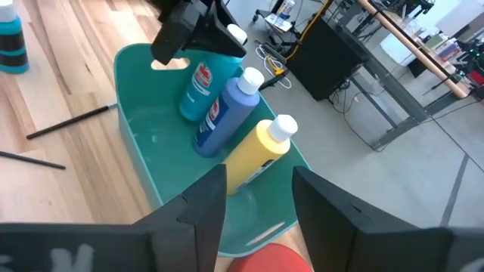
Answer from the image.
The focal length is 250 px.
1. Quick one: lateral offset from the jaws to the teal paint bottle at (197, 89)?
left 7.3 centimetres
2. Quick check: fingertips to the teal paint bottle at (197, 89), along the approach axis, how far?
26.2 centimetres
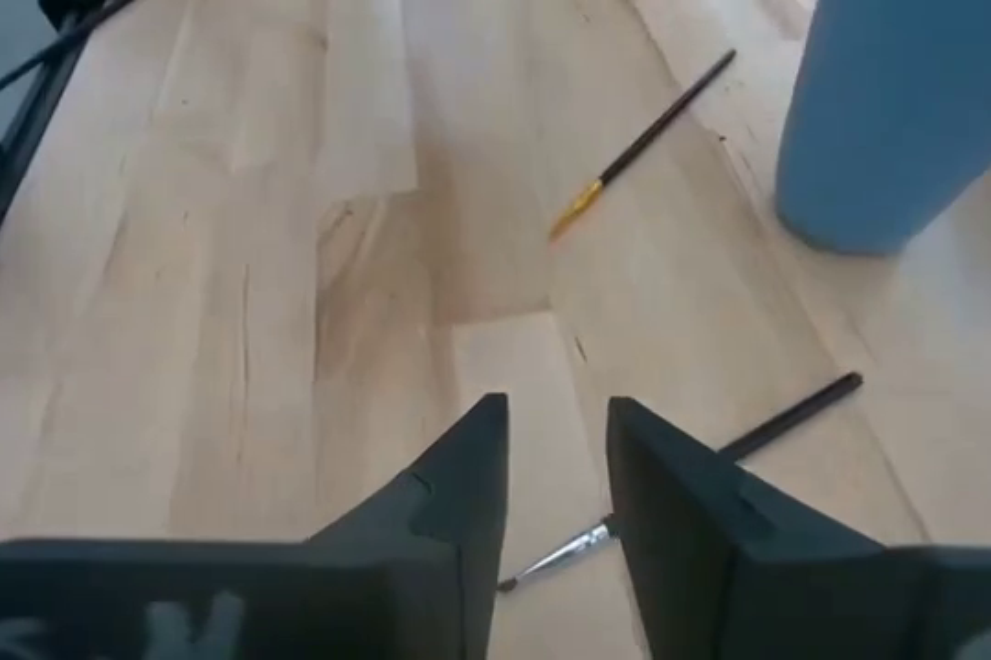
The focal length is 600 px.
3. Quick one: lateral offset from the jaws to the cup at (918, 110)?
right 11.1 centimetres
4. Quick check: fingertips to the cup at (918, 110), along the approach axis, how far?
9.2 centimetres
